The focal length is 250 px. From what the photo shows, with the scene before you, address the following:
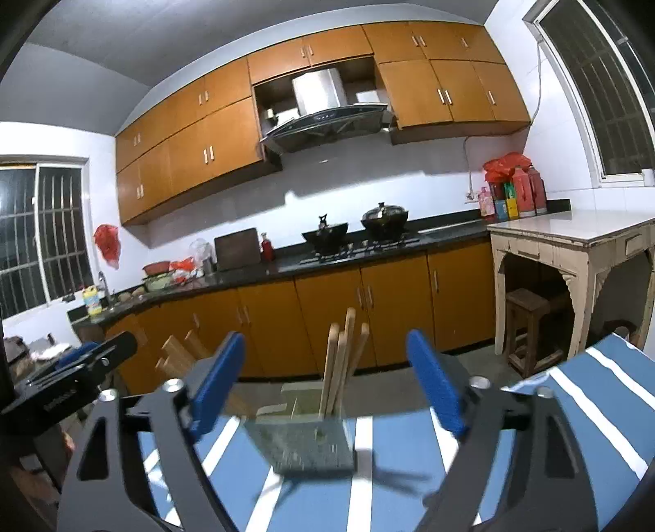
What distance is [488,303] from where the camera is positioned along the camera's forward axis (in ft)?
4.25

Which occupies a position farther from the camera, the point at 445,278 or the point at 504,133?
the point at 504,133

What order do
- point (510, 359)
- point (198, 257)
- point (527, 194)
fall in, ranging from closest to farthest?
point (510, 359)
point (527, 194)
point (198, 257)

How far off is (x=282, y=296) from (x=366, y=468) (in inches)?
48.35

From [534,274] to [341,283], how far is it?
1.22m

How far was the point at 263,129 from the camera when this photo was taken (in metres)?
1.57

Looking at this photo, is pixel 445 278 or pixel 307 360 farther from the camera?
pixel 307 360

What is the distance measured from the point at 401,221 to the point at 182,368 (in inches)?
58.33

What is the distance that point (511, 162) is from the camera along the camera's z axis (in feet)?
4.66

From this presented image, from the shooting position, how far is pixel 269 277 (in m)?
1.45

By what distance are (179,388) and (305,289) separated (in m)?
1.36

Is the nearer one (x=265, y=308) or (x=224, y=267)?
(x=265, y=308)

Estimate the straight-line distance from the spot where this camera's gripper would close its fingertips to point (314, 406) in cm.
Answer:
23.4

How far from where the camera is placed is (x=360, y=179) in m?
1.82

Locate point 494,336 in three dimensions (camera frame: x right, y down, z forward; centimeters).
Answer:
(109.1, 45.9, 133.7)

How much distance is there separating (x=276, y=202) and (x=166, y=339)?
140.3 cm

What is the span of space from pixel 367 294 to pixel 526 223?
96.2 centimetres

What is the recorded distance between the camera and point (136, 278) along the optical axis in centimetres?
197.8

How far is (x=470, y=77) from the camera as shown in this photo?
47.73 inches

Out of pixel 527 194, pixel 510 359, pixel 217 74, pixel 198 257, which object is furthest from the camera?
pixel 198 257

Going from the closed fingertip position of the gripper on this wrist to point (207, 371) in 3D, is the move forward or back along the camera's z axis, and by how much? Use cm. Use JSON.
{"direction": "back", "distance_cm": 3.9}

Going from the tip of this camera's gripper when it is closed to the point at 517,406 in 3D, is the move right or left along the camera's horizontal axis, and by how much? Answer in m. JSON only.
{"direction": "right", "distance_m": 0.066}

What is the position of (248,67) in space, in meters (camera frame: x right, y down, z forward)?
(-0.597, -1.504, 1.406)

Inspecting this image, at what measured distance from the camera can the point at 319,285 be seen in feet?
4.64

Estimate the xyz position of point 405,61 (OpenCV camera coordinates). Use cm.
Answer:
(54.7, -141.8, 126.3)

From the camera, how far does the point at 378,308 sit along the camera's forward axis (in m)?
1.40

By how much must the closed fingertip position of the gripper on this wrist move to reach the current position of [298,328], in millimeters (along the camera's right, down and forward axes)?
(-173, 344, 1357)
